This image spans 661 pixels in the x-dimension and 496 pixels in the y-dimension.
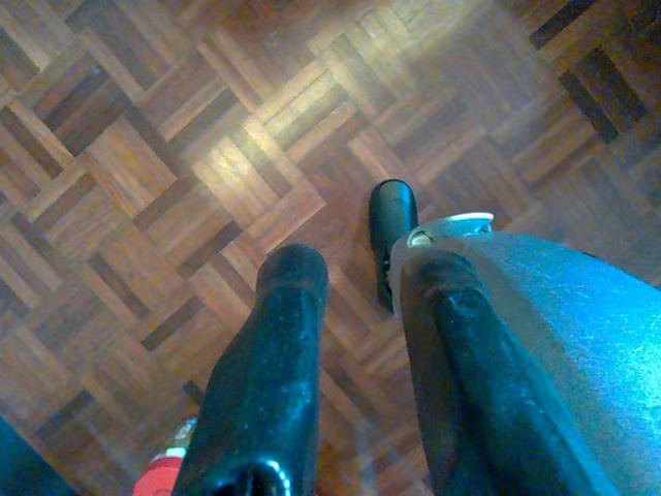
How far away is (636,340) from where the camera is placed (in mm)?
101

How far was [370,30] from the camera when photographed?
0.592m

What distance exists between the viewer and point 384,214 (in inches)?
23.31

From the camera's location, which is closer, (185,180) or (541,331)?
(541,331)

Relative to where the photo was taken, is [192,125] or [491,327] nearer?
[491,327]

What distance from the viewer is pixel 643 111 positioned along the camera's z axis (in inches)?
23.67

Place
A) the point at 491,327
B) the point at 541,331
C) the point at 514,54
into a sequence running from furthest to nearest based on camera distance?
the point at 514,54 > the point at 541,331 > the point at 491,327

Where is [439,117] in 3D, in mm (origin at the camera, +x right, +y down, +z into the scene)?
(158, -192, 607)

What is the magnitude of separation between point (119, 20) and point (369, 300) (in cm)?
55.7

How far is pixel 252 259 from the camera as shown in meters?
0.648

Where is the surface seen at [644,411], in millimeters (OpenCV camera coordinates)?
(67, 35, 87)

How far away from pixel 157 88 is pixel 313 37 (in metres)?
0.242

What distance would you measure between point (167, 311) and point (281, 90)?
389mm

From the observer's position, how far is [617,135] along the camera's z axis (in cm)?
60.5

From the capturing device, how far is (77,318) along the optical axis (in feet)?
2.209

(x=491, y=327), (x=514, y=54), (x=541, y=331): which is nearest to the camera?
(x=491, y=327)

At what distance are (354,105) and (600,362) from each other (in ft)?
1.852

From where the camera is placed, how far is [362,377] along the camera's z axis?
66.9 centimetres

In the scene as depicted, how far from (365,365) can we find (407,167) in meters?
0.317

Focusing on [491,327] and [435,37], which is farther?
[435,37]

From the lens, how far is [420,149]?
61.4cm

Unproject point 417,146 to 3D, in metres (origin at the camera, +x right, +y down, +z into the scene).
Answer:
(0.127, -0.151, 0.613)

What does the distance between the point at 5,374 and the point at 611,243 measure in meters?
0.996
